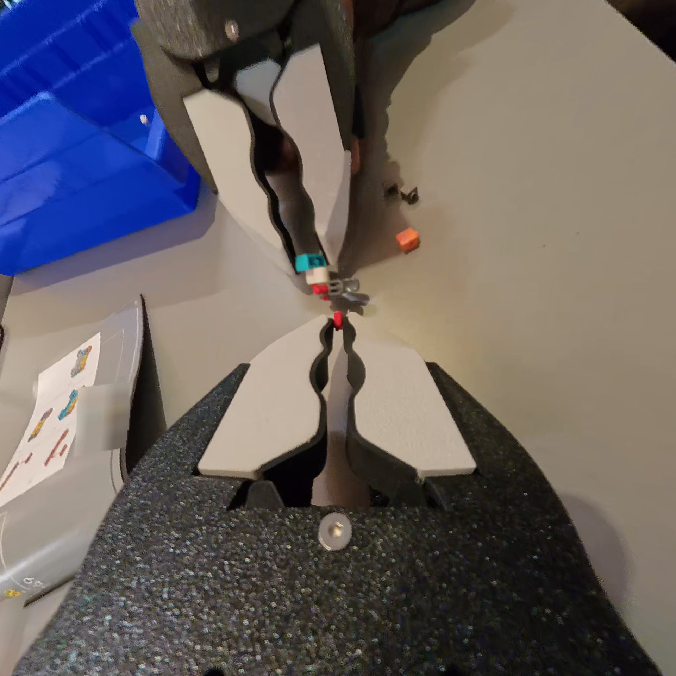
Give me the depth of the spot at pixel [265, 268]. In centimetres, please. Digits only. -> 20.0
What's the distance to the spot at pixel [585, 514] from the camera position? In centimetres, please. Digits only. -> 10.8
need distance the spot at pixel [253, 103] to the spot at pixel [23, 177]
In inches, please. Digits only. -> 7.2
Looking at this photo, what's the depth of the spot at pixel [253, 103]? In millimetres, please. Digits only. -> 147
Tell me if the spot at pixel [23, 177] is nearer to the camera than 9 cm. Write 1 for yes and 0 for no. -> 0
